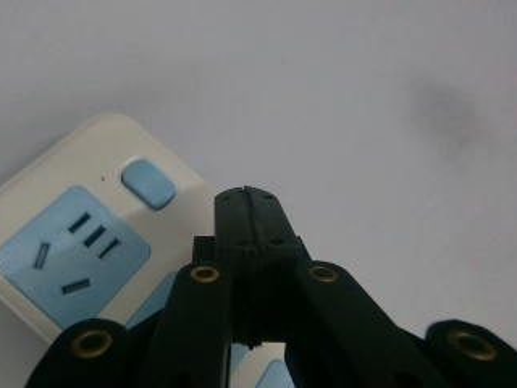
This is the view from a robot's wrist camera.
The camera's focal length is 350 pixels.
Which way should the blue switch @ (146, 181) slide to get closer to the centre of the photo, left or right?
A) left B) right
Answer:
B)
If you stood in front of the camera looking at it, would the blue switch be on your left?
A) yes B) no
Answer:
B)
